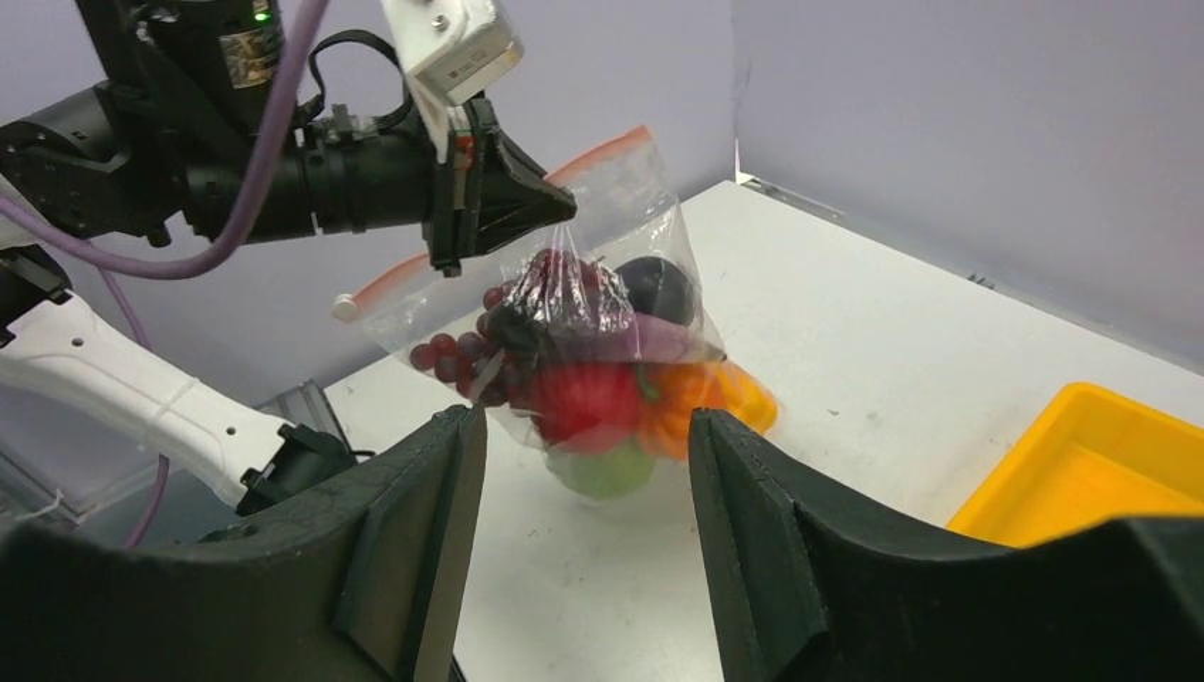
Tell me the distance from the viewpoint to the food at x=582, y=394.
40.5 centimeters
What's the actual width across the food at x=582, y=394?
7.7 centimeters
